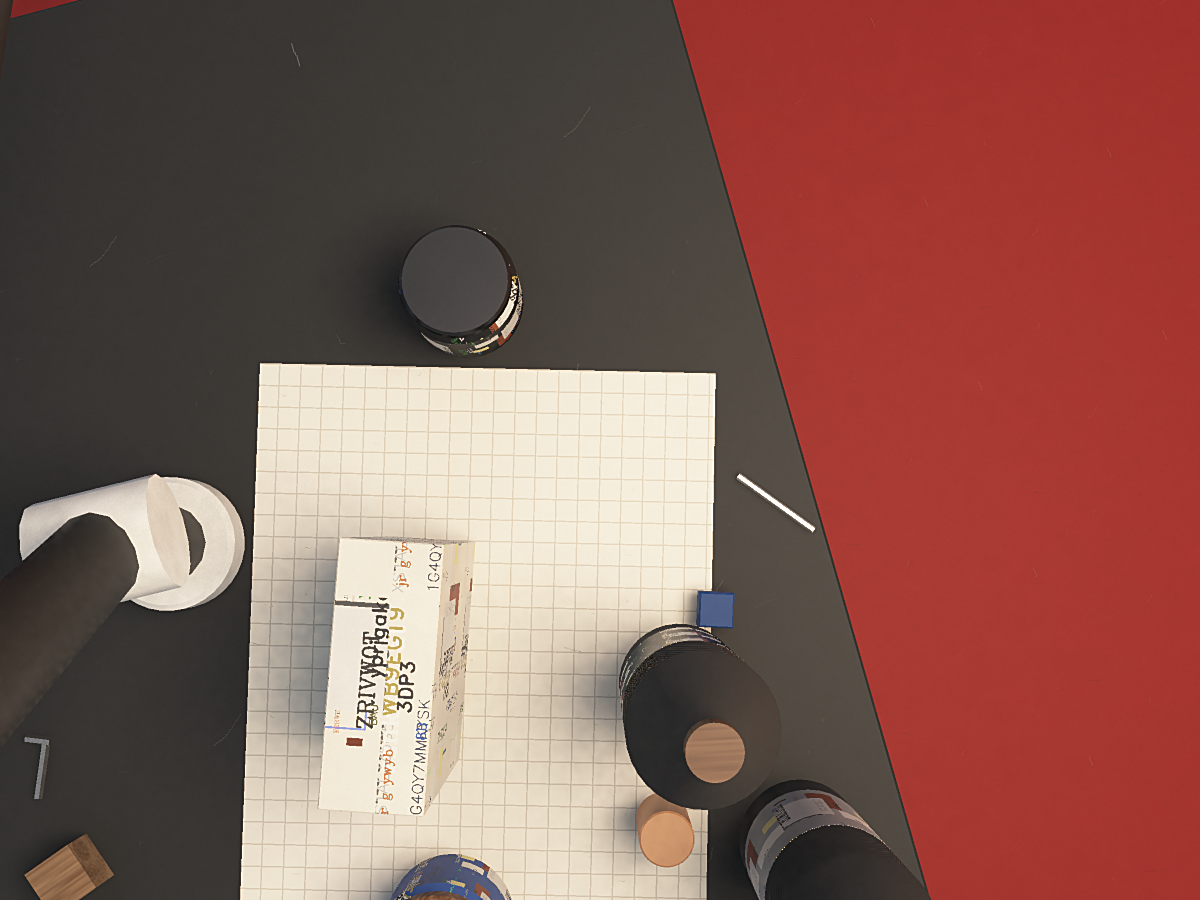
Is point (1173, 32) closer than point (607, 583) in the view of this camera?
No

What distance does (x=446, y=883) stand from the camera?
91.1 cm

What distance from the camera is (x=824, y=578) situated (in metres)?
1.010

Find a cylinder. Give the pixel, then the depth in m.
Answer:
(664, 831), 0.931 m

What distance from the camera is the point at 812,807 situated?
902 mm

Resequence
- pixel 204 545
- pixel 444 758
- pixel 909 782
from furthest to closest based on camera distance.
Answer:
pixel 909 782, pixel 204 545, pixel 444 758

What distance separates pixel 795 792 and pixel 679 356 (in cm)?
32.2

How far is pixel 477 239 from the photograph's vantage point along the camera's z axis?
925 millimetres

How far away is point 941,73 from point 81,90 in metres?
1.334

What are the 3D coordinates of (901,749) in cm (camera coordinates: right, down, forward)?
(42.3, 42.0, 193.9)

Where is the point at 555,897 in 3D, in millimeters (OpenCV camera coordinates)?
(-32, 323, 996)

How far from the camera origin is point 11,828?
1000 millimetres

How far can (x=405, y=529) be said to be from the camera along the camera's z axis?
1.012 meters

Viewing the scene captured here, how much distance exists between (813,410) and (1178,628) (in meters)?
0.598

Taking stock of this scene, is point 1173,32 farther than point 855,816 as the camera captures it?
Yes

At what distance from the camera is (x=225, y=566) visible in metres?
0.977

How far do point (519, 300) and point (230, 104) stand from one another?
272 mm

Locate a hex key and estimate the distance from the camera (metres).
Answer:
[42,761], 0.997 metres

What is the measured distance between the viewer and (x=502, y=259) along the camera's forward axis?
92.4 centimetres
